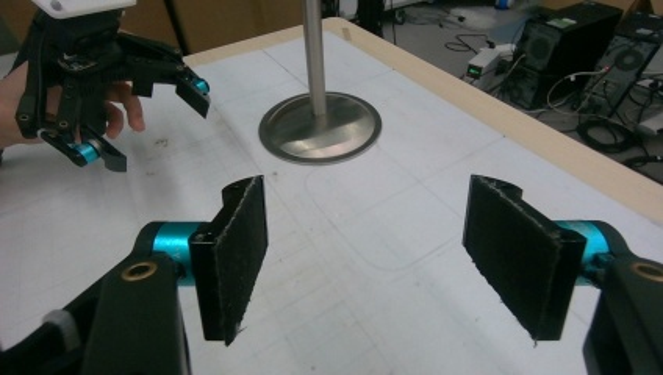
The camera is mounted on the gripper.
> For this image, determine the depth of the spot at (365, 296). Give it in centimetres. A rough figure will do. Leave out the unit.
26
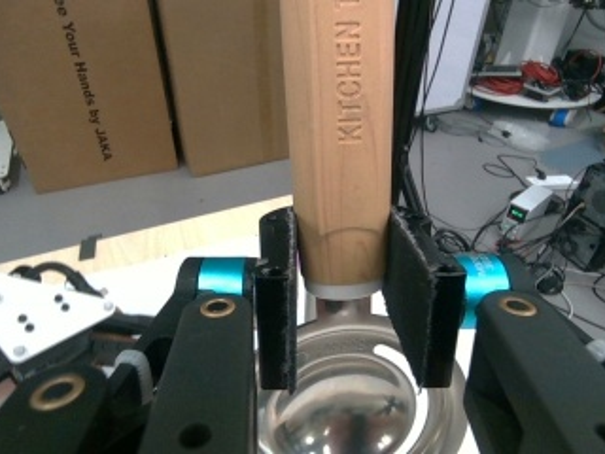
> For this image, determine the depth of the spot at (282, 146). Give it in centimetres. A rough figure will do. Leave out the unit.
197
